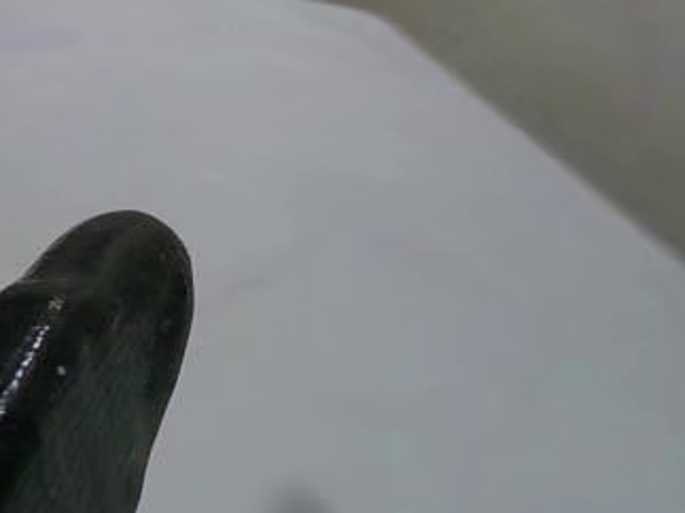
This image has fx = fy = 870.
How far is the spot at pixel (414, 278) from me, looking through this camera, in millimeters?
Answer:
358mm.
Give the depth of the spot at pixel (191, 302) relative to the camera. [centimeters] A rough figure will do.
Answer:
10cm.
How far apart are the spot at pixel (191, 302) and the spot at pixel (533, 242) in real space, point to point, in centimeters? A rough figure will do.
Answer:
34cm.
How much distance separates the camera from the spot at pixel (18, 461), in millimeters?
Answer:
64mm.
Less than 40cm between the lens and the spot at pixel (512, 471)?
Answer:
Yep.
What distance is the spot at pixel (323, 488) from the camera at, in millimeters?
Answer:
239mm.
